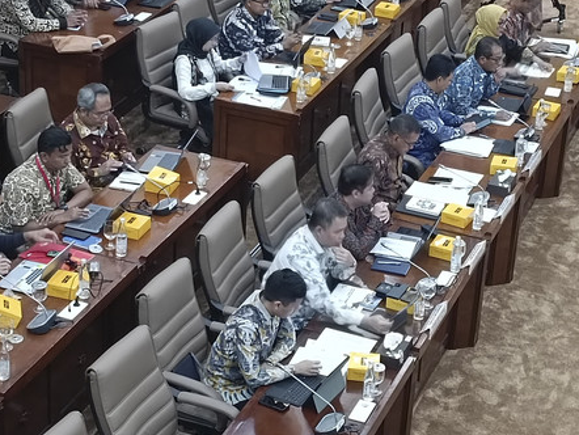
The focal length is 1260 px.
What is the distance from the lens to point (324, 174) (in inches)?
293

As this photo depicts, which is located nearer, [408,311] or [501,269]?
[408,311]

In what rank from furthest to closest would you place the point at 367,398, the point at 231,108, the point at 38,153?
the point at 231,108
the point at 38,153
the point at 367,398

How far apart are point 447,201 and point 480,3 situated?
5.70 m

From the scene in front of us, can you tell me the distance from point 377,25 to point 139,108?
6.31 ft

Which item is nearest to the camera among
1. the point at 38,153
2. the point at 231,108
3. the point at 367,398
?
the point at 367,398

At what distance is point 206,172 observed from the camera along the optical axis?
23.9 feet

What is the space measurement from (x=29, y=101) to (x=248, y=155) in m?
1.47

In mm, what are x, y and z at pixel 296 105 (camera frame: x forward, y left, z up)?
(8090, -46, 719)

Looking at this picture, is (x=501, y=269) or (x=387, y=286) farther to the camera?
(x=501, y=269)

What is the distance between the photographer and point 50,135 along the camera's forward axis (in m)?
6.69

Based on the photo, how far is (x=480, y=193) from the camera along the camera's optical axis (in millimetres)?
7200

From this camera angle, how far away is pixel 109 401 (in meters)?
5.25

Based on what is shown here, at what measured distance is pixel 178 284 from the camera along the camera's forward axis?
5.94 metres

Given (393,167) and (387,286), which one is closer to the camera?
(387,286)

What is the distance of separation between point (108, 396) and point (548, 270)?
3.70m

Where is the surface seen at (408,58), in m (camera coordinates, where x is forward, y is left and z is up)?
(9.01, -0.85, 1.14)

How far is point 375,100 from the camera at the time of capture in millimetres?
8388

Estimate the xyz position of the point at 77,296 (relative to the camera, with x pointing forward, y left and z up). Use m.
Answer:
(6.04, 1.00, -0.37)

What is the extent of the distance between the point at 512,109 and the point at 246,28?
1.94 metres

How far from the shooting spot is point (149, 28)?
855cm

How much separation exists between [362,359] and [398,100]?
3.53 m

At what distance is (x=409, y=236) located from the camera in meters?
6.75
